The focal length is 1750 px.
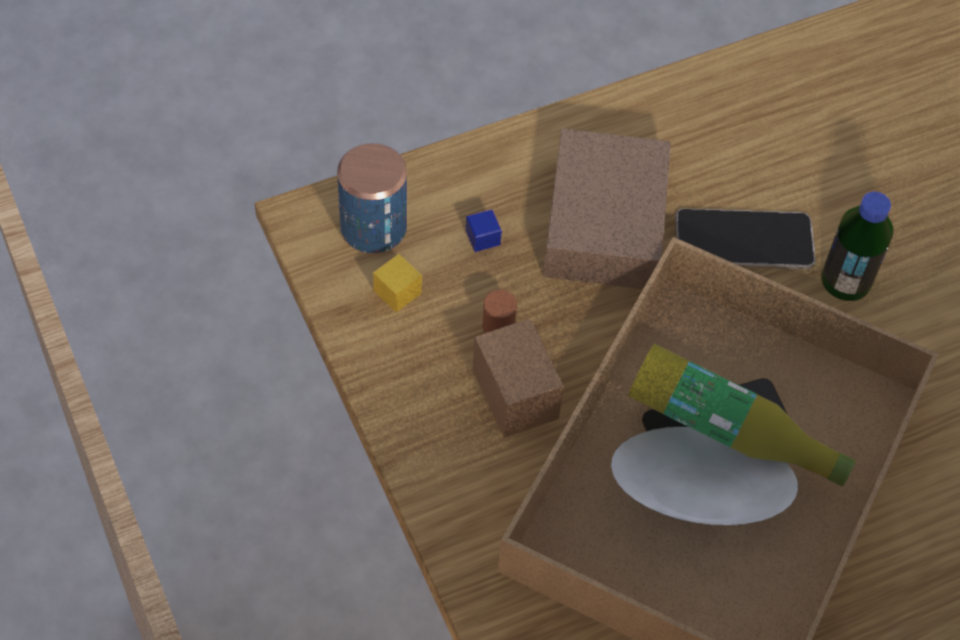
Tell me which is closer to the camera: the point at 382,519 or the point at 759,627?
the point at 759,627

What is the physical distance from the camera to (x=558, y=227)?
6.158ft

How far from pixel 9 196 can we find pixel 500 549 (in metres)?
0.582

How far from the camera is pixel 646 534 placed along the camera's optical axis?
68.95 inches

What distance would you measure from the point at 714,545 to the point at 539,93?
162.5cm

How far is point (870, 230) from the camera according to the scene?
1.815m

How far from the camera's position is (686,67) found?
2.078 meters

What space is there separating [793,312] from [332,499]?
113.1cm

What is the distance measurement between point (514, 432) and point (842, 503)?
1.122 feet

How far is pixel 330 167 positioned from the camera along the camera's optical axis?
3.127 m

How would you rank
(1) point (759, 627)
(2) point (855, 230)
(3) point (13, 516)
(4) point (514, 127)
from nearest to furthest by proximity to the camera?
1. (1) point (759, 627)
2. (2) point (855, 230)
3. (4) point (514, 127)
4. (3) point (13, 516)

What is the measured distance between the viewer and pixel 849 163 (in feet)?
6.599

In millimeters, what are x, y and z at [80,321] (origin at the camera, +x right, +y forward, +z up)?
(-672, 2939, -3)

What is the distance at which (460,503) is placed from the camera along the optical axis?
176.5 centimetres

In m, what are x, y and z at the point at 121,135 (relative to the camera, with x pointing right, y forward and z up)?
(-0.646, 3.147, 0.333)

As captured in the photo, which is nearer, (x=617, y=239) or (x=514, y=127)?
(x=617, y=239)

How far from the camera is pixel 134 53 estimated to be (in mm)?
3249
